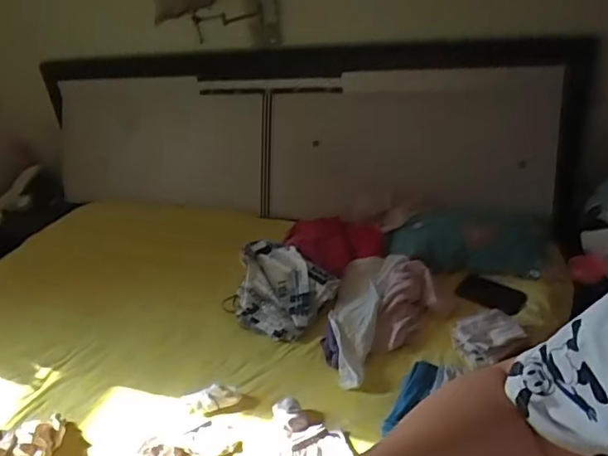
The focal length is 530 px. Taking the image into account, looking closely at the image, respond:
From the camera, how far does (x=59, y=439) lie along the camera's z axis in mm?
1123

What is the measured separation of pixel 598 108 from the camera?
153.2cm

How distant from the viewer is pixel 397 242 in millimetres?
1495

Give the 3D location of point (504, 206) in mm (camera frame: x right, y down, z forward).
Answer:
(545, -58, 1452)

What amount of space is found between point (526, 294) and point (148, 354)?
37.89 inches

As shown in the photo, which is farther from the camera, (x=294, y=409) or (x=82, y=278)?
(x=82, y=278)

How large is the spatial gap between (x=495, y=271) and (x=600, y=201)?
1.165ft

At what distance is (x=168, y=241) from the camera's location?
69.68 inches

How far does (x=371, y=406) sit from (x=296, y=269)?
1.460 ft

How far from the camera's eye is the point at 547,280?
1.362 meters

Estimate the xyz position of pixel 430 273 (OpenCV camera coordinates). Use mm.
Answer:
(324, 116, 1370)

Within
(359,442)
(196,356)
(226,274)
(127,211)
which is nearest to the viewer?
(359,442)

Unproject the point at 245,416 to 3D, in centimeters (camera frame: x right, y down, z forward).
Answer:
(-12.5, 40.2, 113.8)

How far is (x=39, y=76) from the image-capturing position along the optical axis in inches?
80.77

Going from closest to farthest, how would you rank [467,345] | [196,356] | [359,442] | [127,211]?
[359,442], [467,345], [196,356], [127,211]

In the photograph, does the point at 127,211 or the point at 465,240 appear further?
the point at 127,211

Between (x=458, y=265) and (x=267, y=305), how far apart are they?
1.681ft

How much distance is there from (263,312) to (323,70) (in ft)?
2.391

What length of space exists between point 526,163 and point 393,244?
1.474ft

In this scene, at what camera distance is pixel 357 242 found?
152.4 centimetres

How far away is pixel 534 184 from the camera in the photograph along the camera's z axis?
4.834ft

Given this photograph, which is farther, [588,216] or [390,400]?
[588,216]

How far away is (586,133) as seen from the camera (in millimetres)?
1556
